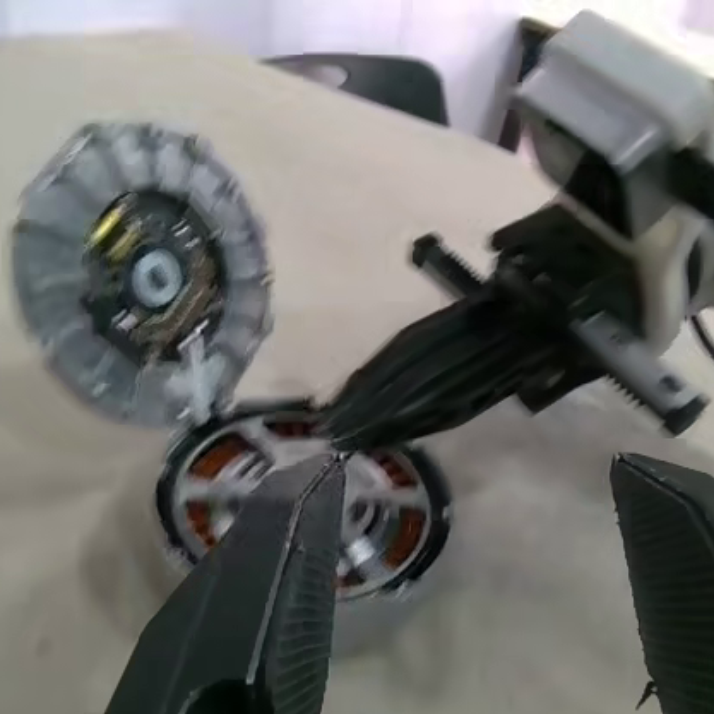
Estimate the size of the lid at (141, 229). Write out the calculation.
Actual size ≈ 8.6 cm
Edges: (141, 124), (141, 423)
Size in the image = 423 - 124 = 299 px
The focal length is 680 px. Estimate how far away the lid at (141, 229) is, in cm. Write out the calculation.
Depth = focal length * actual size / size in the image = 680 * 8.6 / 299 = 19.6 cm
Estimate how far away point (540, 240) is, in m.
0.207
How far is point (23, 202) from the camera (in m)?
0.163
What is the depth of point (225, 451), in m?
0.213
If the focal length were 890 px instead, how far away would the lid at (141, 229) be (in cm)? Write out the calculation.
Depth = focal length * actual size / size in the image = 890 * 8.6 / 299 = 25.6 cm
